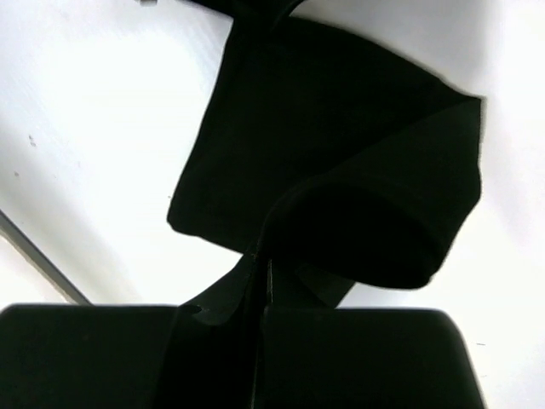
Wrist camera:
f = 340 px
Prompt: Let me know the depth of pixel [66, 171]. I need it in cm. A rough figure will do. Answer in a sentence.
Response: The distance between the lens and pixel [66, 171] is 28 cm.

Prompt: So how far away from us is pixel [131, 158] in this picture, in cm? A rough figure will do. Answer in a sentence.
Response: Seen from the camera, pixel [131, 158] lies at a depth of 27 cm.

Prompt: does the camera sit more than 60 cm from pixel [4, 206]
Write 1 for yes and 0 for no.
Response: 0

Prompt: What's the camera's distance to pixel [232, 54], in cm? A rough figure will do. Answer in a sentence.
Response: The distance between the lens and pixel [232, 54] is 22 cm.

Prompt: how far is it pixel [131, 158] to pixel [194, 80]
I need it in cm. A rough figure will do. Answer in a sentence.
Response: Pixel [131, 158] and pixel [194, 80] sit about 8 cm from each other.

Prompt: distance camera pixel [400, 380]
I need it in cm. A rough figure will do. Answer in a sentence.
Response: Along the camera's viewing axis, pixel [400, 380] is 3 cm out.

